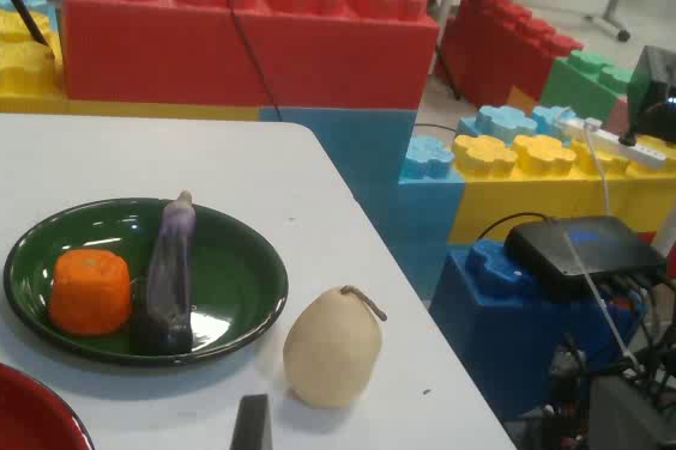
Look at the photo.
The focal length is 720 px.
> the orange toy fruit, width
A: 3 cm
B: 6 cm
B
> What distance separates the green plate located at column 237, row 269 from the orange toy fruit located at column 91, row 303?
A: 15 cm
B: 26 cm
A
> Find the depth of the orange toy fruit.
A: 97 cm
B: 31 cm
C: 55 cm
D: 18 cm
C
